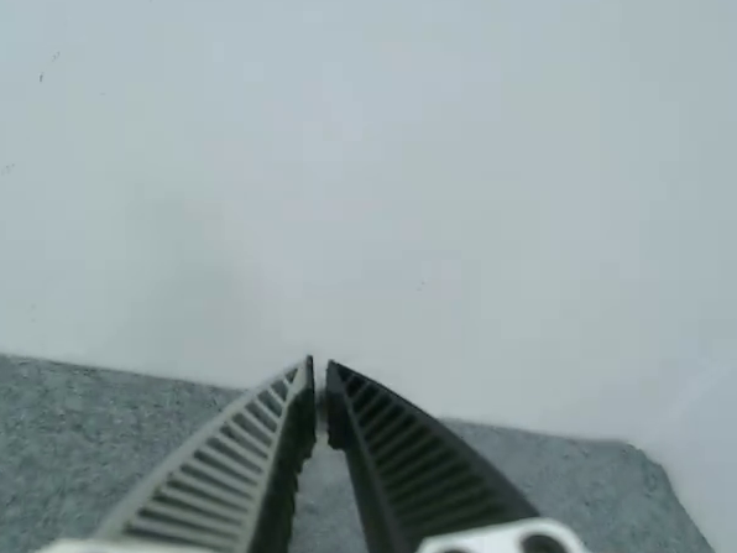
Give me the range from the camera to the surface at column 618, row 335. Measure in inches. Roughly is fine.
20 inches
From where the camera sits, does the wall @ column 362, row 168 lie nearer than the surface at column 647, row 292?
yes
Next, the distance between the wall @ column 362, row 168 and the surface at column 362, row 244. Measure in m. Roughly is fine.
0.06 metres
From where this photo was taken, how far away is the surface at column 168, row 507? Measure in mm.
83 millimetres
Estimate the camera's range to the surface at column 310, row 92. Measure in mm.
297 millimetres
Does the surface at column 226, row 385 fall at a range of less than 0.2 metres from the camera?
no
